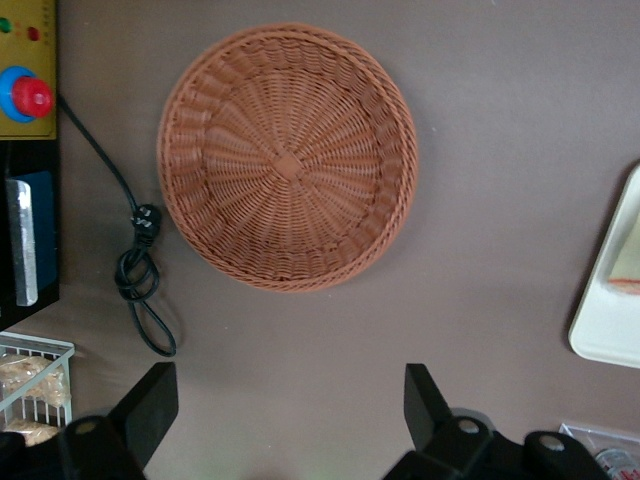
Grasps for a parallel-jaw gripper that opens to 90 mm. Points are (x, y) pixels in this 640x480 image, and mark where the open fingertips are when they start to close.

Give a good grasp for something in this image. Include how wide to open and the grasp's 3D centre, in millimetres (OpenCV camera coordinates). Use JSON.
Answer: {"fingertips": [[116, 246], [162, 258]], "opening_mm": 67, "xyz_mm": [-252, 10, 532]}

